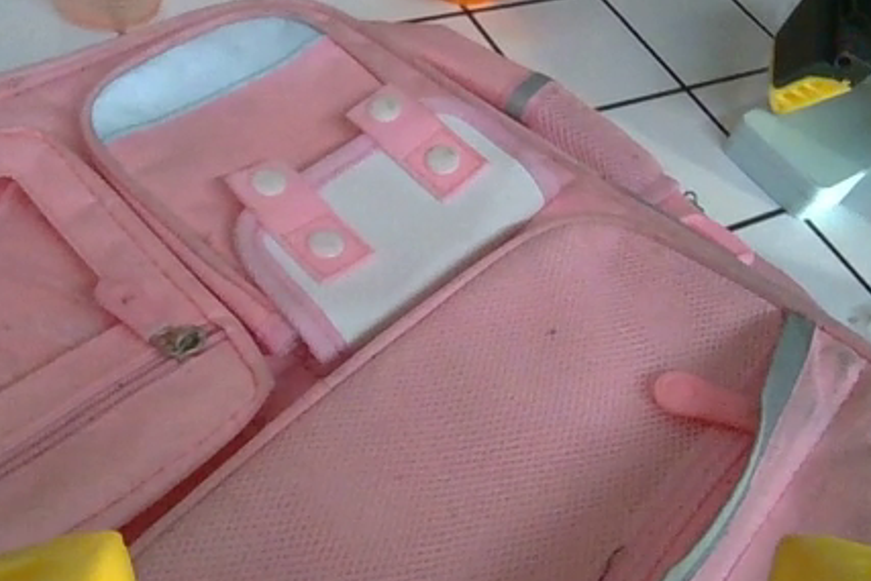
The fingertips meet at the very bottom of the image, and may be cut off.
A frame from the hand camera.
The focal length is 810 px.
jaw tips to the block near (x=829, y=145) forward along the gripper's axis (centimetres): 36.3
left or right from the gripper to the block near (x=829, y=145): right
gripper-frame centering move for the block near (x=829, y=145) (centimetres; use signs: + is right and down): (21.3, 5.7)
